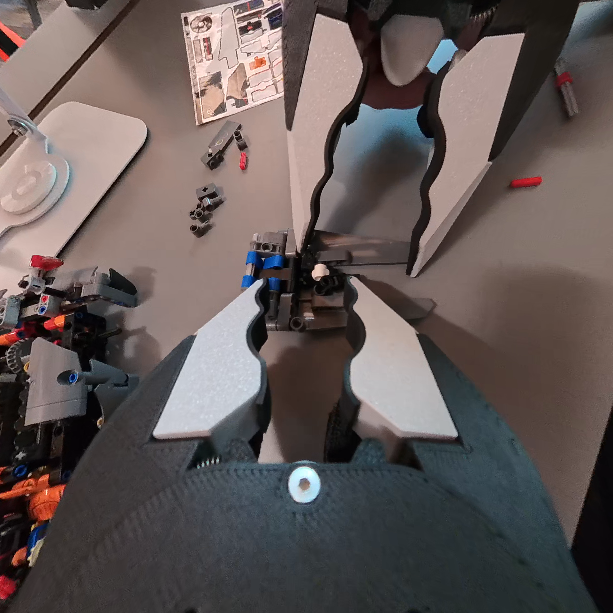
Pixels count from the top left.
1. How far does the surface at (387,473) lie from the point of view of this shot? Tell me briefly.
The depth is 0.051 m.
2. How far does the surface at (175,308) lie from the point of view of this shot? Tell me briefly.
The depth is 0.189 m.
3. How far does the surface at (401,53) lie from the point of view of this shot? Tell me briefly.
The depth is 0.119 m.
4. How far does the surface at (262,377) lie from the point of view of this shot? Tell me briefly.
The depth is 0.076 m.
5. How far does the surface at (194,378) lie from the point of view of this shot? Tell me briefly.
The depth is 0.076 m.
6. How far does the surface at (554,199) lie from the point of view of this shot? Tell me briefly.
The depth is 0.155 m.
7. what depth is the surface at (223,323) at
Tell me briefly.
0.098 m.
